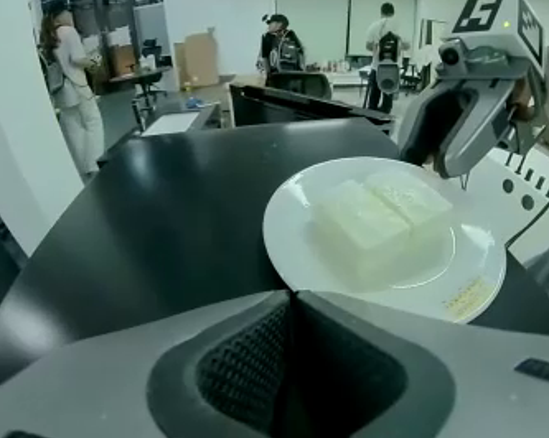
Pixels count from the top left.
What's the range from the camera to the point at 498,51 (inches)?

about 6.4 inches

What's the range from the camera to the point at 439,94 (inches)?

about 9.1 inches

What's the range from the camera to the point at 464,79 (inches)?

about 8.2 inches

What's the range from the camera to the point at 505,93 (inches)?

about 6.5 inches

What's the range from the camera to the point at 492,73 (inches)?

about 6.9 inches

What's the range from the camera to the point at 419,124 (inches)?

about 9.4 inches

